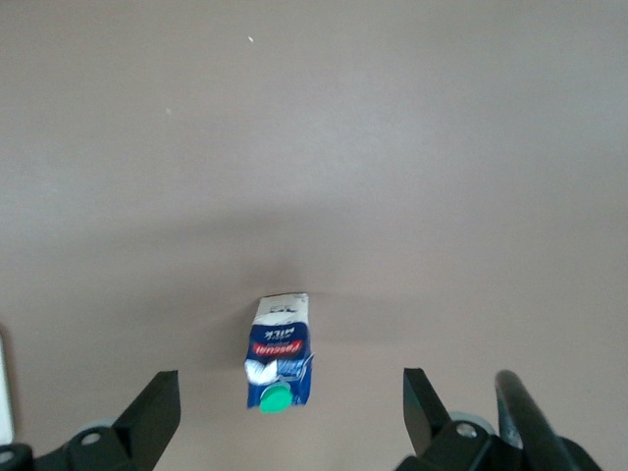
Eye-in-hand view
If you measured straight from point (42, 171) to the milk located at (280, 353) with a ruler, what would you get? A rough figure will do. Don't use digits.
forty-six centimetres

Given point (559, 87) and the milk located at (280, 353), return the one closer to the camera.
the milk located at (280, 353)

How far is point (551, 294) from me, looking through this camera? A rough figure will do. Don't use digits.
sixty-two centimetres

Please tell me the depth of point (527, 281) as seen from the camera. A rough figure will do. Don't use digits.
sixty-two centimetres

